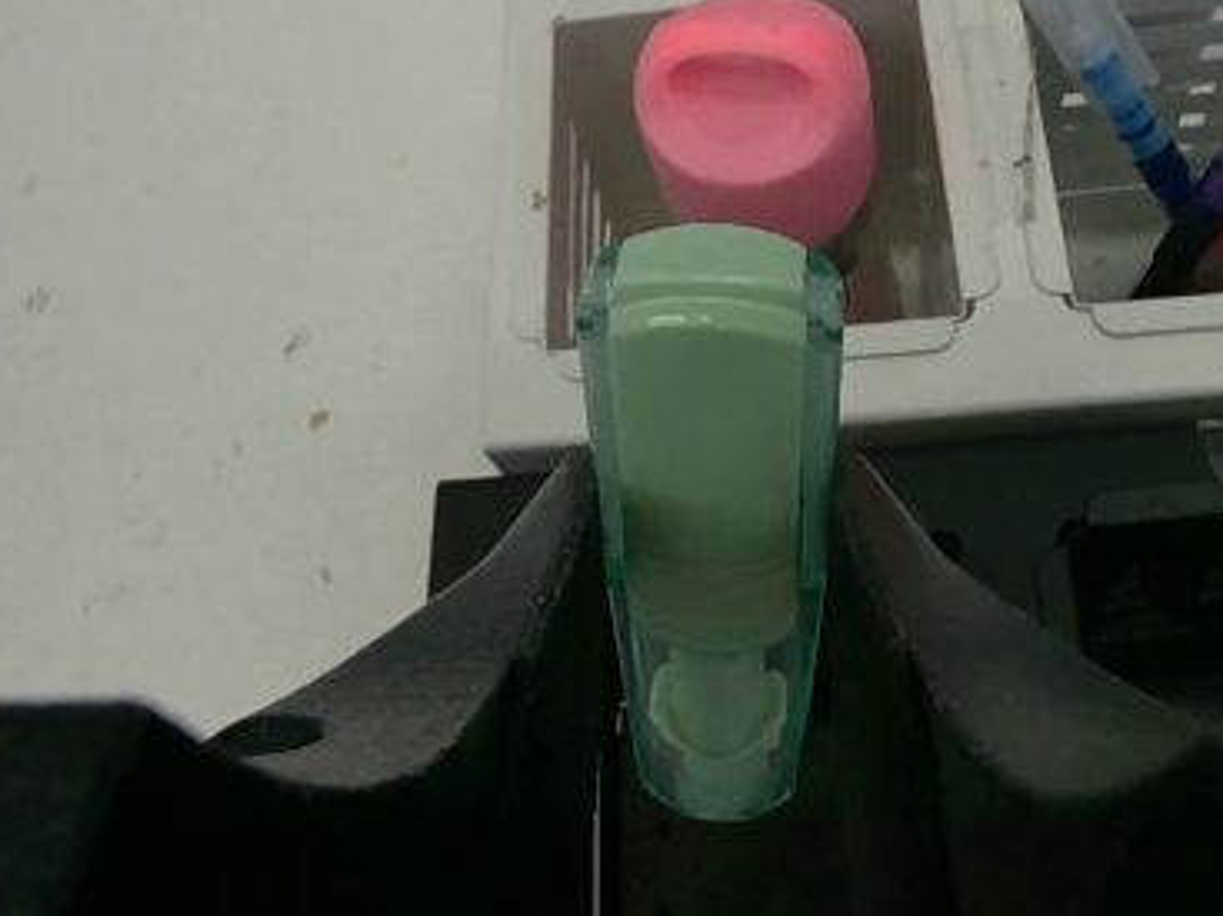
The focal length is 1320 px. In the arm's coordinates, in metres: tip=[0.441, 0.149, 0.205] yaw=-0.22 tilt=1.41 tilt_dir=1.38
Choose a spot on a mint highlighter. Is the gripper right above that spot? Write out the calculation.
Mint highlighter: at (708, 371)
Going straight down, the gripper lands at: (720, 464)
Offset right in the image ≈ 0.003 m
Offset up in the image ≈ -0.004 m
Image right, in the arm's axes = (cos(yaw), sin(yaw)) = (cos(-0.22), sin(-0.22)) = (0.976, -0.218)
Image up, in the arm's axes = (-sin(yaw), cos(yaw)) = (0.218, 0.976)
Move = offset right × image right + offset up × image up = 0.003 × (0.976, -0.218) + (-0.004) × (0.218, 0.976) = (0.002, -0.005) m
New position = tip + move = (0.441, 0.149) + (0.002, -0.005) = (0.443, 0.144) m
Length of the move = √(0.002² + (-0.005)²) = 0.005 m
Lined up (within 0.02 m)? 0.005 < 0.02, so yes
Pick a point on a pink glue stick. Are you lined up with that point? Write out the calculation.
Pink glue stick: at (754, 108)
Going straight down, the gripper lands at: (720, 464)
Offset right in the image ≈ -0.001 m
Offset up in the image ≈ 0.081 m
Image right, in the arm's axes = (cos(yaw), sin(yaw)) = (cos(-0.22), sin(-0.22)) = (0.976, -0.218)
Image up, in the arm's axes = (-sin(yaw), cos(yaw)) = (0.218, 0.976)
Move = offset right × image right + offset up × image up = -0.001 × (0.976, -0.218) + 0.081 × (0.218, 0.976) = (0.017, 0.079) m
New position = tip + move = (0.441, 0.149) + (0.017, 0.079) = (0.458, 0.228) m
Length of the move = √(0.017² + 0.079²) = 0.081 m
Lined up (within 0.02 m)? 0.081 ≥ 0.02, so no
